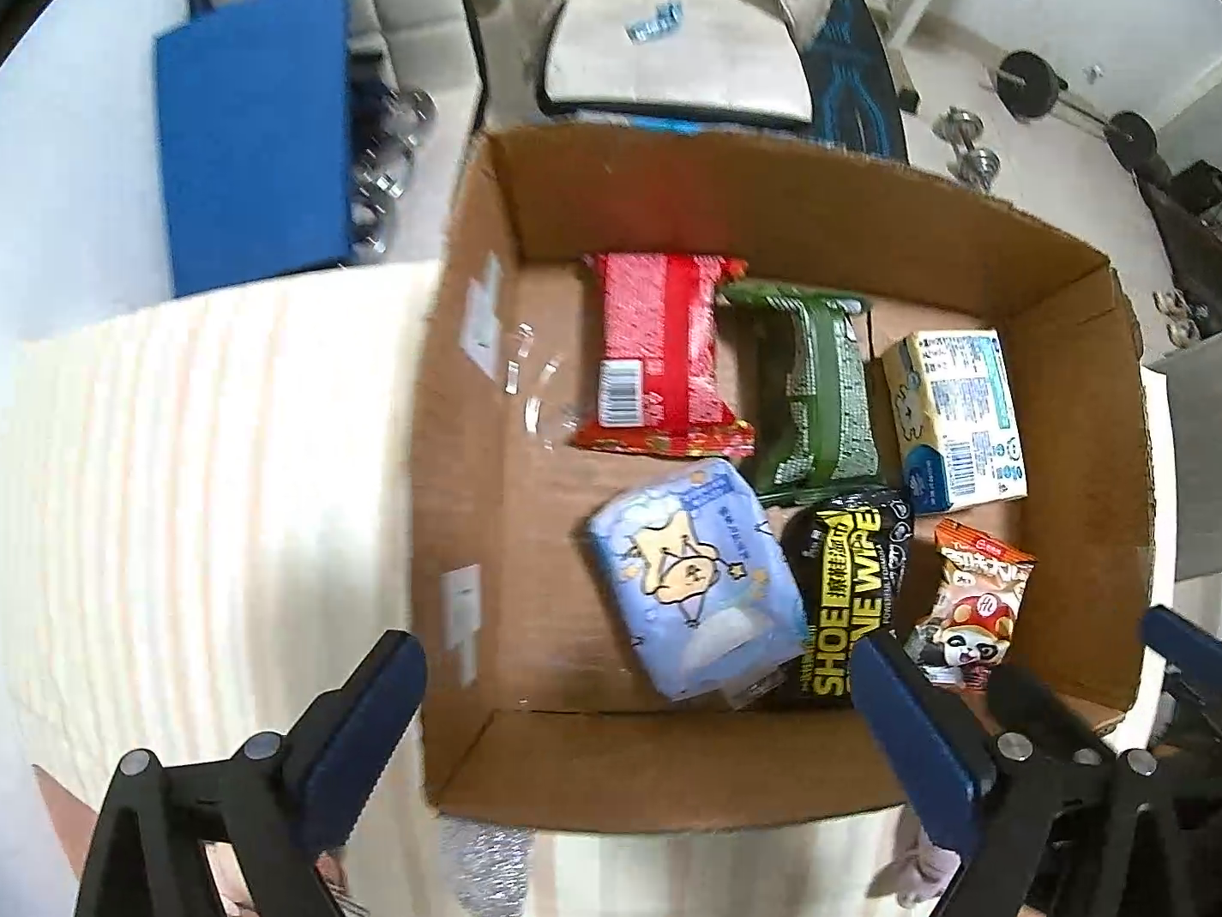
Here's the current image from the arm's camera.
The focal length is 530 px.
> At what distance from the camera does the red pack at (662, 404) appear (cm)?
20.7 centimeters
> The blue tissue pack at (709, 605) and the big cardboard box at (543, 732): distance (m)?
0.088 meters
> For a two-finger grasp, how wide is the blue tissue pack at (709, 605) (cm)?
6.8 centimeters
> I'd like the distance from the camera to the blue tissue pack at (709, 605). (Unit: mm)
208 millimeters
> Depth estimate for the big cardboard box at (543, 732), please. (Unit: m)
0.200 meters
